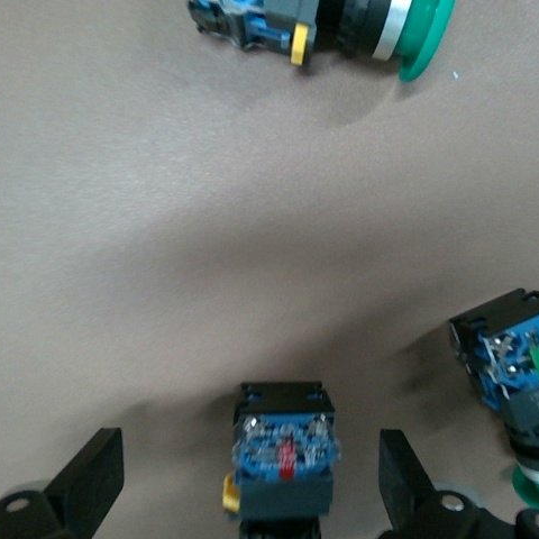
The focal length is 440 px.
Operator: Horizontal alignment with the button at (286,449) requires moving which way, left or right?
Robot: Right
